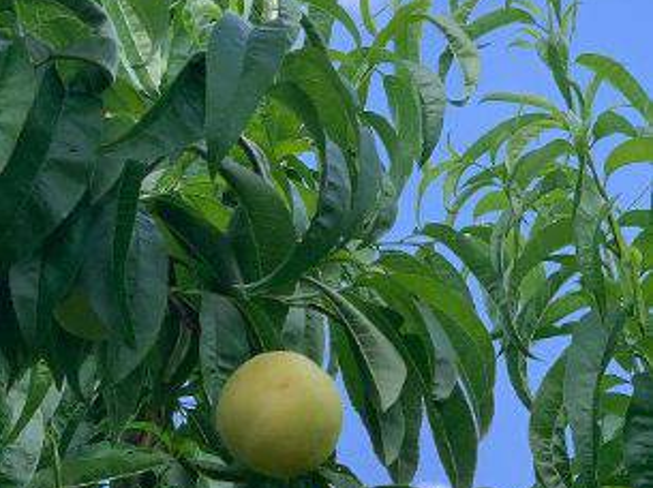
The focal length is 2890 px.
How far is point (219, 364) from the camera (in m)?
1.574
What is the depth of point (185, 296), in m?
1.636
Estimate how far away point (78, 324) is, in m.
1.515
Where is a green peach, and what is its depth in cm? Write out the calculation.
Pixel: (279, 414)
Edge pixels: (232, 375), (328, 454)
Size in the image = √((328 - 232)² + (454 - 375)²) = 124 px
True size ≈ 6.5 cm
Distance = focal length · true size / size in the image = 2890 · 6.5 / 124 = 151.5 cm
